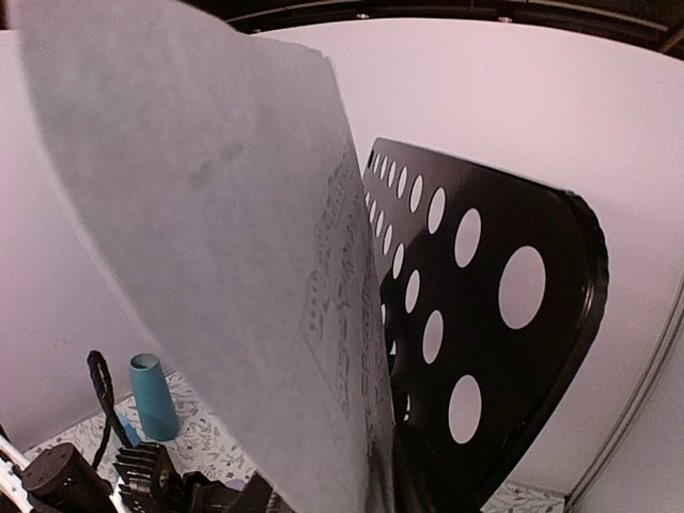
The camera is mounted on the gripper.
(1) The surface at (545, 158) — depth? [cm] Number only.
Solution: 53.6
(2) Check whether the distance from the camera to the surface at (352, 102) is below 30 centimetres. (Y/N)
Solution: N.
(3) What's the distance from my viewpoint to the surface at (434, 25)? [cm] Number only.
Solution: 55.9
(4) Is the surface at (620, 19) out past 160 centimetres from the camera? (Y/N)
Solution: Y.
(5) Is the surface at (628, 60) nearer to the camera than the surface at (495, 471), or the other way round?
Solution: surface at (495, 471)
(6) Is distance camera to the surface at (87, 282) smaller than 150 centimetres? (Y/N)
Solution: Y.
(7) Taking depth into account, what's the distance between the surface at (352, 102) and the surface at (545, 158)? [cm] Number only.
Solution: 38.1
